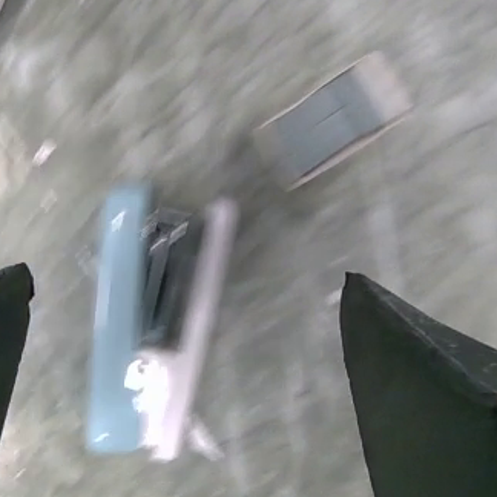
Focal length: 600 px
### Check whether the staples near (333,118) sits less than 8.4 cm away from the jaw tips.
no

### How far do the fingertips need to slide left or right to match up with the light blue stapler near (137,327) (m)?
0.02 m left

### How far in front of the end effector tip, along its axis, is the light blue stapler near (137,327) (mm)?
about 29 mm

